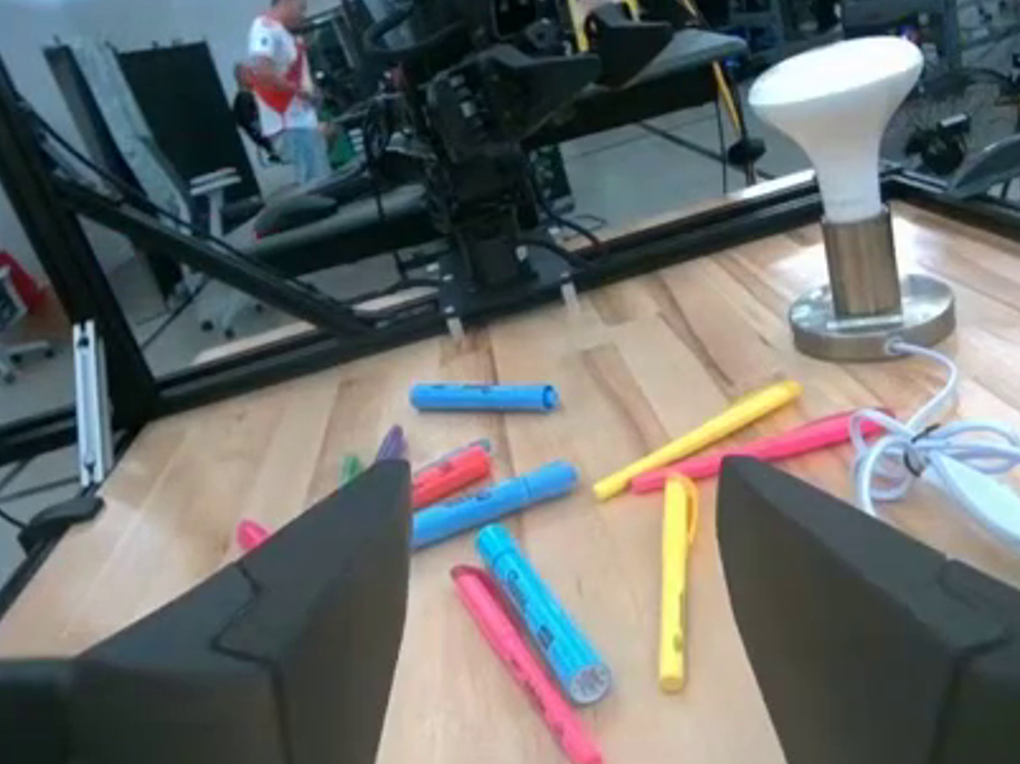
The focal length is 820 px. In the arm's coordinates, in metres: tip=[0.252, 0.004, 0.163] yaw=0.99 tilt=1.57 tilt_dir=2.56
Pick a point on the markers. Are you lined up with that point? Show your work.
Markers: at (541, 612)
Where the gripper would land if it went straight down: below the picture
Offset right in the picture ≈ -0.036 m
Offset up in the picture ≈ 0.188 m
Picture right, in the arm's axes = (cos(yaw), sin(yaw)) = (cos(0.99), sin(0.99)) = (0.549, 0.836)
Picture up, in the arm's axes = (-sin(yaw), cos(yaw)) = (-0.836, 0.549)
Move = offset right * picture right + offset up * picture up = -0.036 * (0.549, 0.836) + 0.188 * (-0.836, 0.549) = (-0.177, 0.073) m
Target = tip + move = (0.252, 0.004) + (-0.177, 0.073) = (0.075, 0.077) m
Length of the move = sqrt((-0.177)^2 + 0.073^2) = 0.191 m
Lined up (within 0.02 m)? 0.191 >= 0.02, so no
